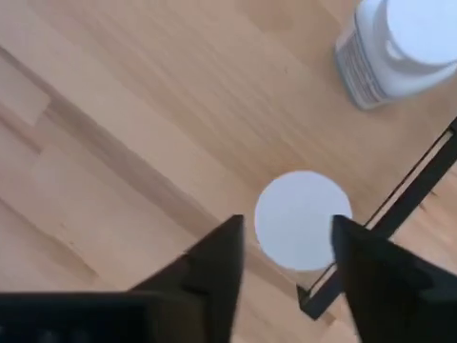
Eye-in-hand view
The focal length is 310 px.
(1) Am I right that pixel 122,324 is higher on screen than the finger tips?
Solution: No.
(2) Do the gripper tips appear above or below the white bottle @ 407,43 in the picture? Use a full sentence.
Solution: In the picture, the gripper tips are below the white bottle @ 407,43.
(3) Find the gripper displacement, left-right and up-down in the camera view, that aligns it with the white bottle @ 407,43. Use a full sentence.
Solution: In the wrist camera view, aligning the jaws with the white bottle @ 407,43 takes a move of 46 millimetres to the right and 61 millimetres up.
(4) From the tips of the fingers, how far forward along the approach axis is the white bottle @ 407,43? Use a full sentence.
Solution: Measured along the approach axis, the fingertips are short of the white bottle @ 407,43 by 34 millimetres.
